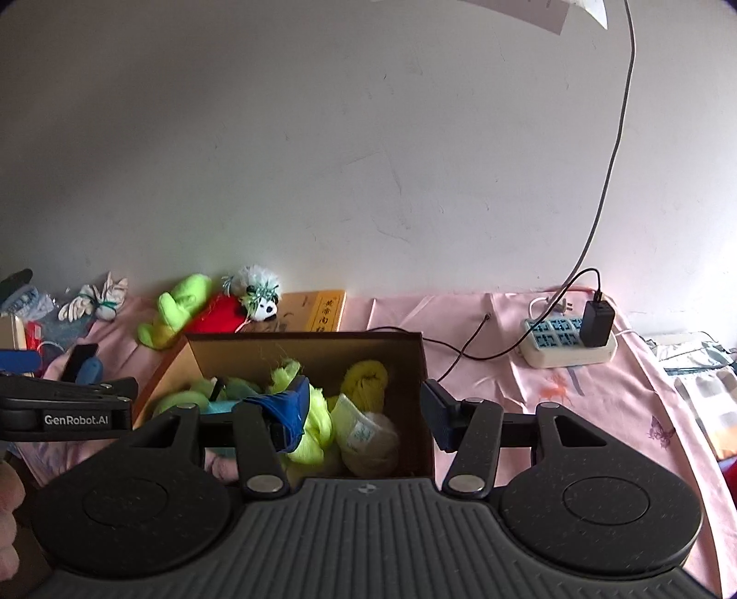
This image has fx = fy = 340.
* **depth order point 354,87 vs point 225,274 - farther:** Point 225,274
* **point 532,72 depth estimate:** 17.6 inches
* **nearer item, point 654,349 vs point 261,117:** Point 261,117
* **point 581,309 z-depth:** 22.8 inches
* **point 654,349 distance from point 225,274:** 39.6 inches
* **distance camera to point 148,155:** 21.7 inches
